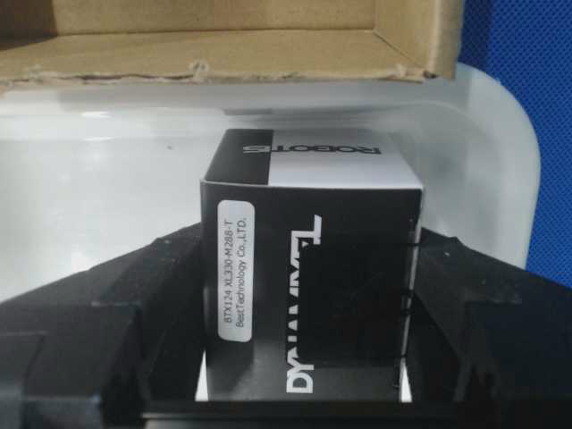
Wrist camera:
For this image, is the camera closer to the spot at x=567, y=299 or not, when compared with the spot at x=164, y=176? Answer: yes
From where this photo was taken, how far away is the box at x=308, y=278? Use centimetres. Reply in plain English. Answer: It's roughly 12.6 cm from the lens.
